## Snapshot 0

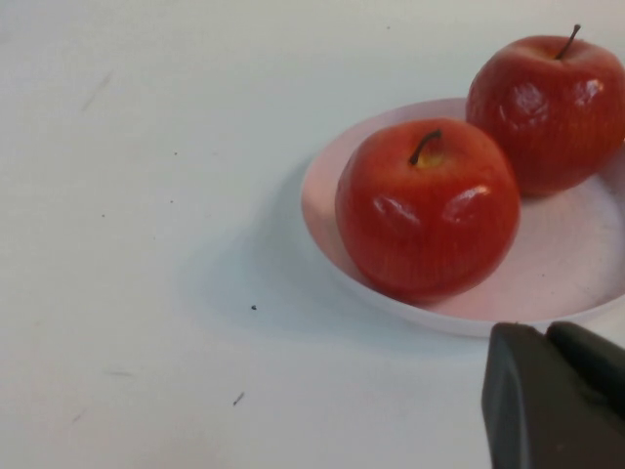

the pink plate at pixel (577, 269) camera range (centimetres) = 29
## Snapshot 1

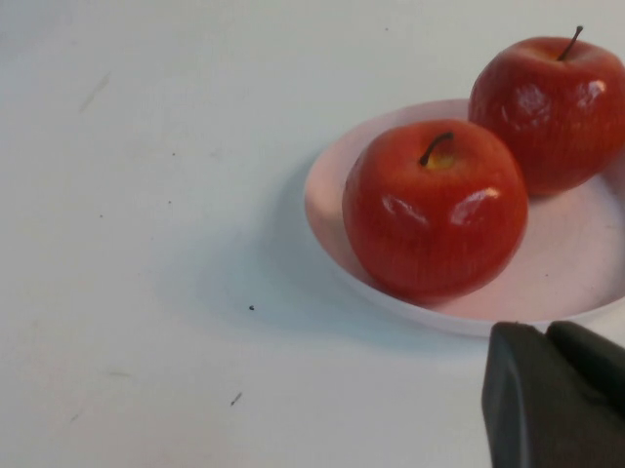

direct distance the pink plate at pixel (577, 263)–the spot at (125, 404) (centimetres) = 22
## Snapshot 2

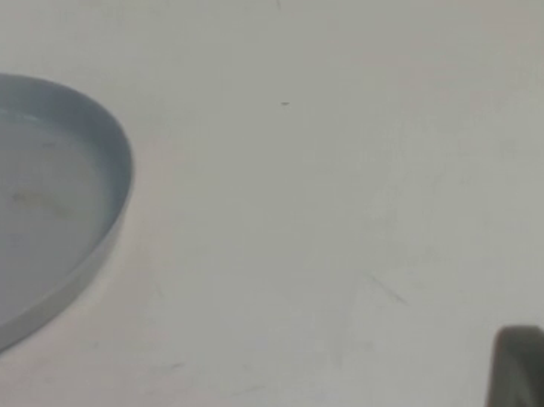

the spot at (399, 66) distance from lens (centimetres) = 46
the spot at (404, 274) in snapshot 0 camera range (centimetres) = 24
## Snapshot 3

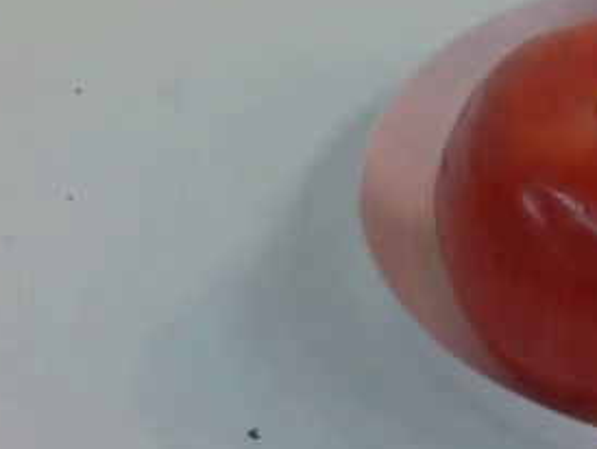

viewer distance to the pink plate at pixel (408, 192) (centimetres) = 34
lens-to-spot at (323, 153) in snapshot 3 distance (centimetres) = 37
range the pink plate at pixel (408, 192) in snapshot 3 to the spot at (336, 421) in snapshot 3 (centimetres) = 7
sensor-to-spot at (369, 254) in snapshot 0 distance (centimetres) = 25
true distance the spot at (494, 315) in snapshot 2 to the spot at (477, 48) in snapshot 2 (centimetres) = 19
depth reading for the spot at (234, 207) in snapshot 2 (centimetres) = 38
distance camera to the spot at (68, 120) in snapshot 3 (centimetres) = 40
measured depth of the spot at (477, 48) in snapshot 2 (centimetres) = 47
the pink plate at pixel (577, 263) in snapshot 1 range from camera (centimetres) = 29
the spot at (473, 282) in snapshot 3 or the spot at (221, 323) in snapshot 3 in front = spot at (473, 282) in snapshot 3
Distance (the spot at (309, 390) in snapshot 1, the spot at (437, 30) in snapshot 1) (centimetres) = 36
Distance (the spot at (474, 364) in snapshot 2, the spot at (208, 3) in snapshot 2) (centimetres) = 29
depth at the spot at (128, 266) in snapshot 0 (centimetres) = 33
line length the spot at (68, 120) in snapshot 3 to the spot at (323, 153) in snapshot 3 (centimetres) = 8
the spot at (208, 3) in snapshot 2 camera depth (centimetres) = 52
